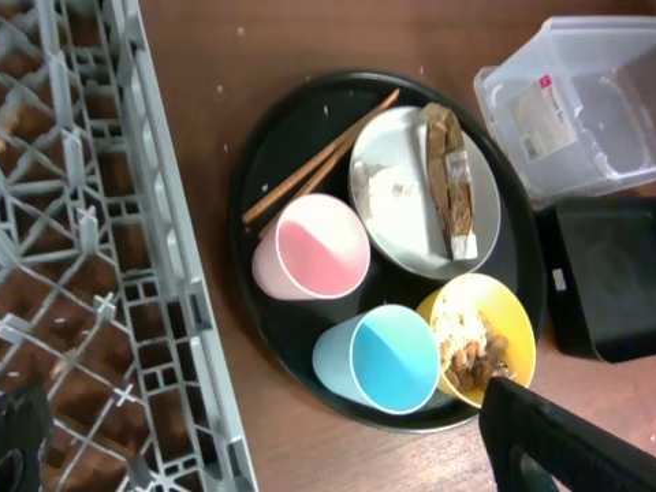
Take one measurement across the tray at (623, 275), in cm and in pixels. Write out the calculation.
Actual size: about 20.8 cm
Edges: (620, 197), (624, 360)
Size in pixels = sqrt((624 - 620)^2 + (360 - 197)^2) = 163 px
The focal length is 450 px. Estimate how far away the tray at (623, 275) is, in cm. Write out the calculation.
Distance = focal length * actual size / size in pixels = 450 * 20.8 / 163 = 57.4 cm
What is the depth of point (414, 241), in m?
0.456
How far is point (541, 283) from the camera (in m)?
0.483
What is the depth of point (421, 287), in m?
0.448
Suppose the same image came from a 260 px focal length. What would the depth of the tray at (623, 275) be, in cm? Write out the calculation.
Distance = focal length * actual size / size in pixels = 260 * 20.8 / 163 = 33.2 cm
